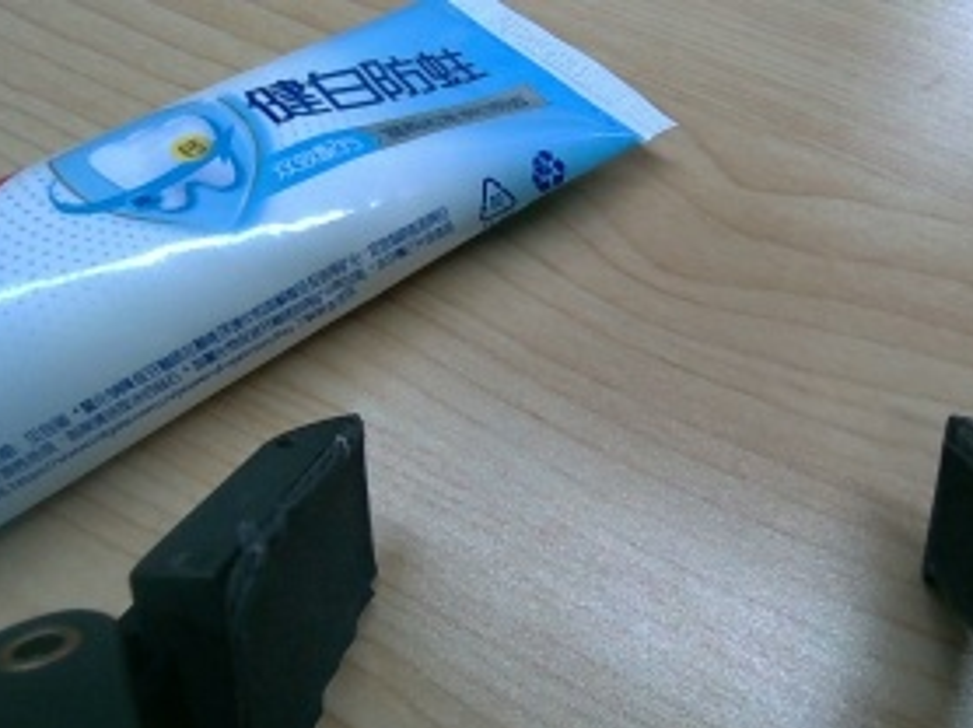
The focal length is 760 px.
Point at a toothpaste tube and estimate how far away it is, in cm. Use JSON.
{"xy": [71, 299], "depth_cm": 9.5}
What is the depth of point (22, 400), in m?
0.09
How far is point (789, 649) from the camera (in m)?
0.10
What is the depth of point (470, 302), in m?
0.13
